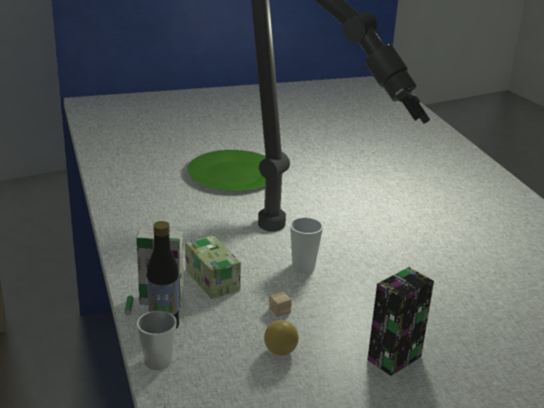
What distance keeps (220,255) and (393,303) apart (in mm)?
431

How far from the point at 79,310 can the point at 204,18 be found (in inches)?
48.27

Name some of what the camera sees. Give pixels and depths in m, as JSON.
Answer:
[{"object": "bottle", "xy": [163, 274], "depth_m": 1.506}, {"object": "cup", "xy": [157, 343], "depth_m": 1.437}]

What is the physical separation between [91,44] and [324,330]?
4.703ft

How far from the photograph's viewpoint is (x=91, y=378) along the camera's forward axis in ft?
9.068

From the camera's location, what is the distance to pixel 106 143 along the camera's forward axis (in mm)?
2346

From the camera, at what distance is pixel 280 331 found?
149.3 cm

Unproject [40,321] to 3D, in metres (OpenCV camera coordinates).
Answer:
(-0.882, 0.449, 3.032)

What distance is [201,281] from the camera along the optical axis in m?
1.708

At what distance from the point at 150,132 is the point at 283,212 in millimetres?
667

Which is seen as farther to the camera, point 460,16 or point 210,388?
point 460,16

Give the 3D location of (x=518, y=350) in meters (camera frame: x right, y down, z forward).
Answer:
(0.486, 0.290, 1.572)

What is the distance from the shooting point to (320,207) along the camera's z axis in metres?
2.053

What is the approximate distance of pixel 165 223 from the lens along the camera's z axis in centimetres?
149.4

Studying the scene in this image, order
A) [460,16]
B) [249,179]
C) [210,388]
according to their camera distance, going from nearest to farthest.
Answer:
[210,388] → [249,179] → [460,16]

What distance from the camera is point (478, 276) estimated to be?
180.0 centimetres

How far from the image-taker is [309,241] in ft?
5.684

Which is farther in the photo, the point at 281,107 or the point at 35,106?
the point at 35,106
